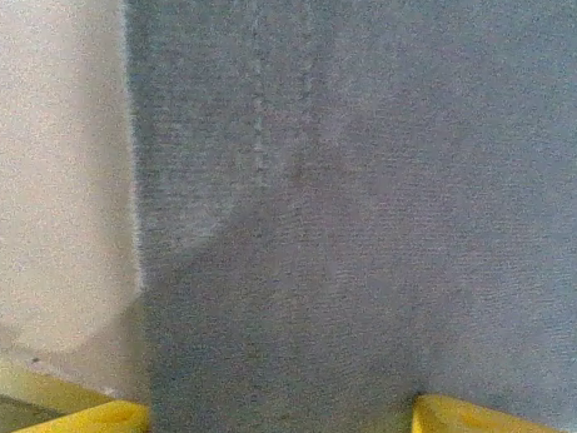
Please tell me the depth of the point at column 438, row 130 as seen from the camera. Measure in cm. Round it. Reply in plain English.
From the lens, the point at column 438, row 130 is about 8 cm away.
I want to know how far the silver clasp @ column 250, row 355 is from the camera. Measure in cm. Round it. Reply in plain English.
The camera can't see the silver clasp from here.
Could you estimate how far the point at column 314, row 55 is from the camera? Measure in cm. Round it. Reply in plain English.
In this image, the depth of the point at column 314, row 55 is roughly 7 cm.
